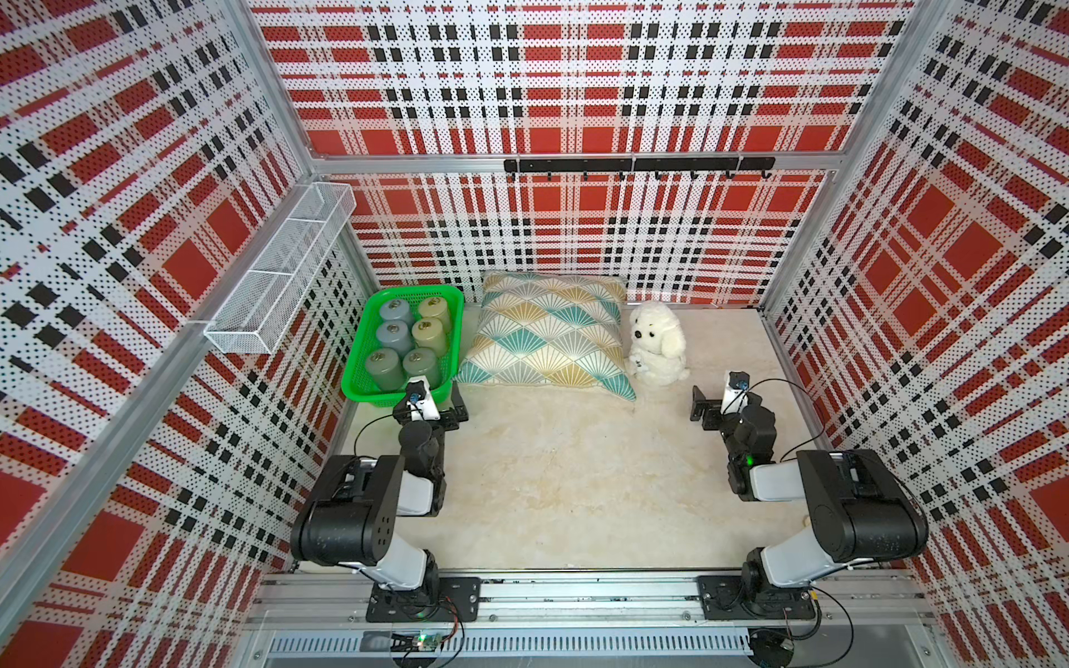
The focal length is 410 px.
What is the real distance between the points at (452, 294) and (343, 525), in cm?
80.6
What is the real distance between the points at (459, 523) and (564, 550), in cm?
22.1
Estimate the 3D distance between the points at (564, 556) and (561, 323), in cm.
49.9
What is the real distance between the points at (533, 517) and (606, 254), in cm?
72.0
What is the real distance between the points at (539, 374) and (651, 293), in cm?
53.2
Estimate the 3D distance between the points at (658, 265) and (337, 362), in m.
0.921
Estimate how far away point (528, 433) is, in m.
0.974
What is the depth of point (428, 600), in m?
0.688
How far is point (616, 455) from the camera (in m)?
0.942
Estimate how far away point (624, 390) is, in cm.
93.6
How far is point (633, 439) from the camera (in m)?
0.971
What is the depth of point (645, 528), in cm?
83.6
